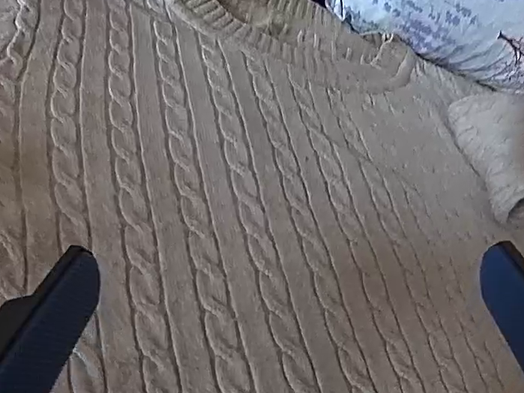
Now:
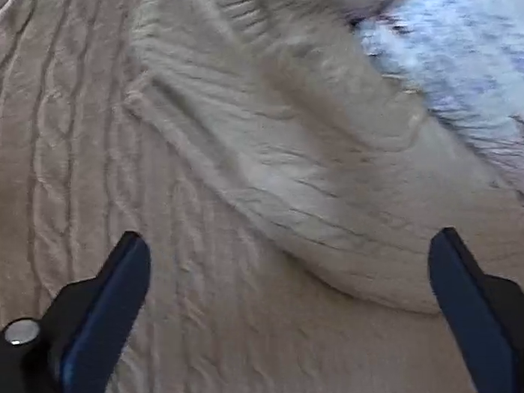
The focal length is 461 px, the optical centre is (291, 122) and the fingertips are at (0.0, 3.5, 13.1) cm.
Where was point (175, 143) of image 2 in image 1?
[166, 109]
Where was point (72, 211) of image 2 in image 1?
[82, 162]
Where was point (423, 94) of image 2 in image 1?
[404, 40]
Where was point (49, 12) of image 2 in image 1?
[46, 38]
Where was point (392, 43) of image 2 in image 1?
[358, 3]
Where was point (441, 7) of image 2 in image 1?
out of view
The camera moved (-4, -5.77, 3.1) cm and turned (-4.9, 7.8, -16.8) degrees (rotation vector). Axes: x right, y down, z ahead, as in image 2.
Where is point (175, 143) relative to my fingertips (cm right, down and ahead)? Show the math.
In image 1: (166, 109)
Lens distortion: small
Corrected for the turn = (166, 109) rotated by (4.9, -7.8, 16.8) degrees = (111, 21)
Shift in y = 21 - 143 = -122 px
Pixels from centre = 21 - 122 = -101 px
Depth = (focal length * move down - pixels from centre * move ahead) / shift = (461 * (-5.77) - (-101) * 3.1) / (-122) = (-2659.97 - (-313.1)) / (-122) = -2346.87 / (-122) = 19.2 cm
Right of the camera = (x - centre x) * depth / focal length = (175 - 291) * 19.2 / 461 = -4.8 cm
Down from the camera = (y - centre y) * depth / focal length = (143 - 122) * 19.2 / 461 = 0.9 cm
Offset = (right, down, depth) - fingertips = (-4.8, 0.9, 19.2) - (0.0, 3.5, 13.1) = (-4.8, -2.6, 6.1) cm
If I closed now, would that point be between the fingertips? no
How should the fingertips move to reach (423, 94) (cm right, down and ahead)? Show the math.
In image 1: (404, 40)
Lens distortion: small
Corrected for the turn = (404, 40) rotated by (4.9, -7.8, 16.8) degrees = (365, 29)
Shift in y = 29 - 94 = -65 px
Pixels from centre = 29 - 122 = -93 px
Depth = (focal length * move down - pixels from centre * move ahead) / shift = (461 * (-5.77) - (-93) * 3.1) / (-65) = (-2659.97 - (-288.3)) / (-65) = -2371.67 / (-65) = 36.5 cm
Right of the camera ~ 10.8 cm
Down from the camera ~ -2.3 cm
Offset = (right, down, depth) - fingertips = (10.8, -2.3, 36.5) - (0.0, 3.5, 13.1) = (10.8, -5.8, 23.4) cm
If I closed now, would that point be between the fingertips? no
